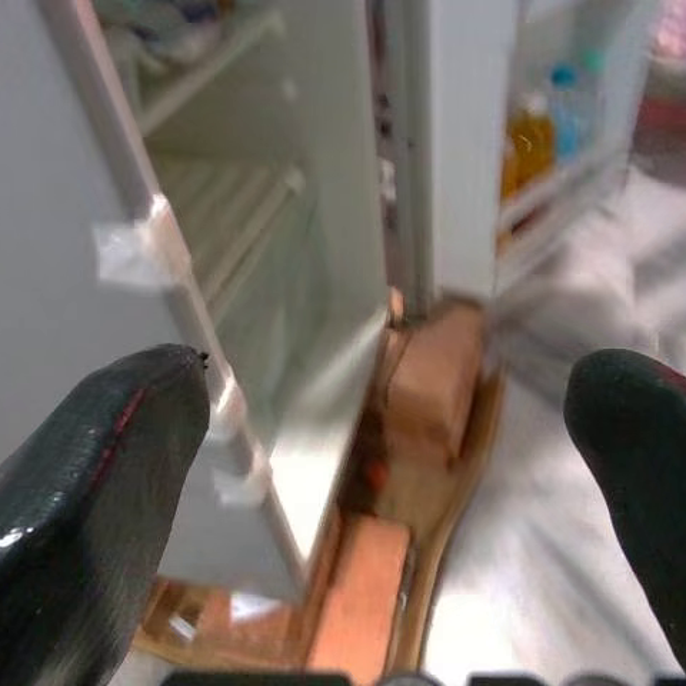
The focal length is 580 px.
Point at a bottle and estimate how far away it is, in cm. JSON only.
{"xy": [530, 129], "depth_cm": 75.0}
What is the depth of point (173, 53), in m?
0.421
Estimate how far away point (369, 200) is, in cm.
69.9
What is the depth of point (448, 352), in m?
0.845
